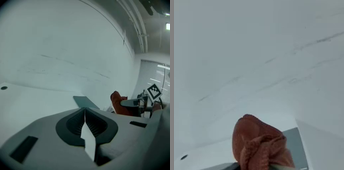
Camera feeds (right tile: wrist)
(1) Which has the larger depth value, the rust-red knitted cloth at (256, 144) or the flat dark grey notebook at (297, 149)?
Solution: My answer is the flat dark grey notebook.
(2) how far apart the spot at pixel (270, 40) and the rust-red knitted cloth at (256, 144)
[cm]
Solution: Around 52.7 cm, point to point.
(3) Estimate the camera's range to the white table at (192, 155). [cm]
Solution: 55.0 cm.
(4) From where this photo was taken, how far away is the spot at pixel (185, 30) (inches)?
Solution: Roughly 25.0 in from the viewpoint.
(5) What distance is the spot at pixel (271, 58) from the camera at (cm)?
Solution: That's 53.9 cm.
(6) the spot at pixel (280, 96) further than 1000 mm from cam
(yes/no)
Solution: No
